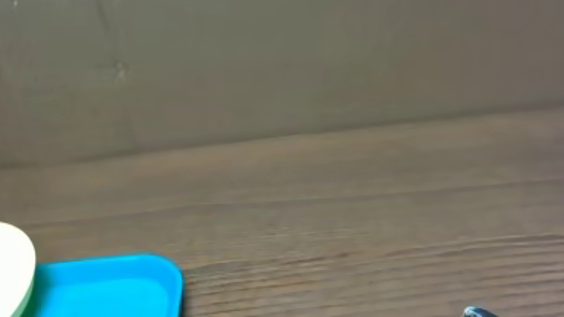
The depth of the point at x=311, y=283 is 37.3 cm.
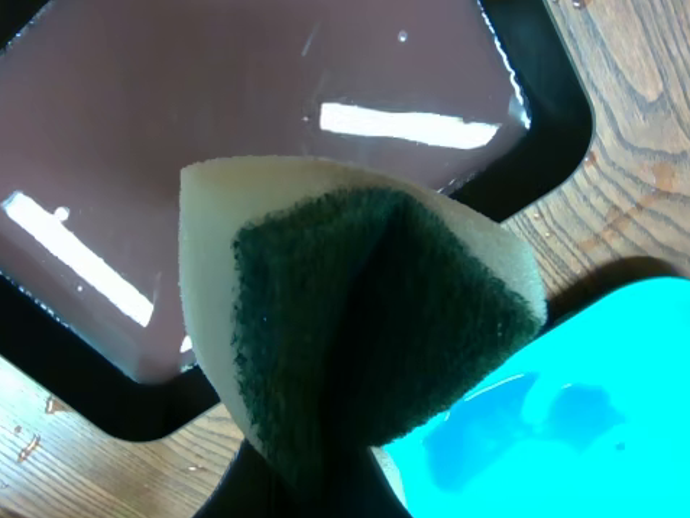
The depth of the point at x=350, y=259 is 6.2 cm.
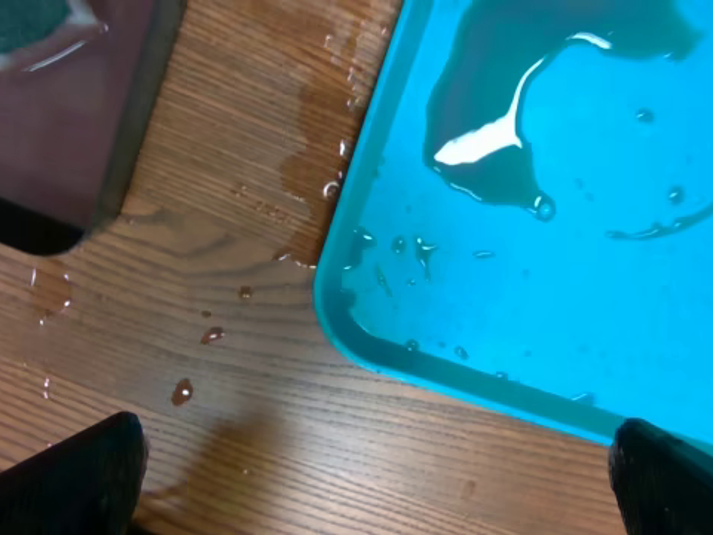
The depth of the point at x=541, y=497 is 30.4 cm.
